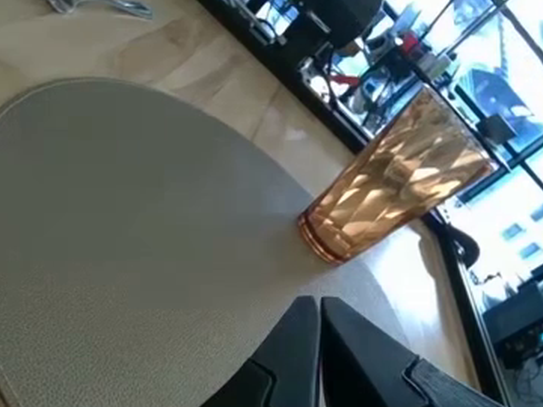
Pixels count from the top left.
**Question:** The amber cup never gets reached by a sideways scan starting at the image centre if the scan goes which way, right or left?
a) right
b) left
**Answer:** b)

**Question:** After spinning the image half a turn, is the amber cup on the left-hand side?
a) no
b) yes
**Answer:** b)

